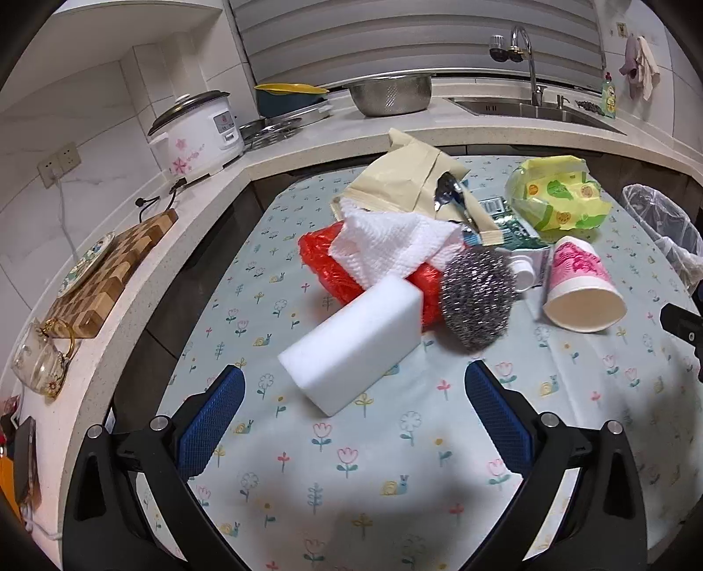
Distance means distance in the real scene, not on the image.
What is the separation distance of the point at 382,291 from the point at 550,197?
26.6cm

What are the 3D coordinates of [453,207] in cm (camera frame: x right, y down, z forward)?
(10.1, -7.8, 25.0)

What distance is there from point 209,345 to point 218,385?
225 millimetres

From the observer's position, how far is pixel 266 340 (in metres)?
0.27

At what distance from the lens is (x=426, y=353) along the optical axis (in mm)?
214

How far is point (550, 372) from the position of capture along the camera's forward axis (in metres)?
0.17

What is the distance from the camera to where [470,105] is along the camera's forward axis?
774 mm

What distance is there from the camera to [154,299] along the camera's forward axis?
0.991 ft

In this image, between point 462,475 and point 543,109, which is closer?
point 462,475

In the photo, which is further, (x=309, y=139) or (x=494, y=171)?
(x=309, y=139)

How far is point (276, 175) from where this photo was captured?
0.57 m

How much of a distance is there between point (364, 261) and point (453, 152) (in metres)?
0.46

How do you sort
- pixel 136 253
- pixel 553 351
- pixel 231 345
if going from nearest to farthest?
pixel 553 351 < pixel 231 345 < pixel 136 253

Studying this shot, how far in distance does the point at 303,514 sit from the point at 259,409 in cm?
10.1

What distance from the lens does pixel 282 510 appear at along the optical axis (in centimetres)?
14.2

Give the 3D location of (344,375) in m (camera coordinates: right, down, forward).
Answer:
(-0.005, 0.058, 0.167)

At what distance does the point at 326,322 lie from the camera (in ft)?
0.56
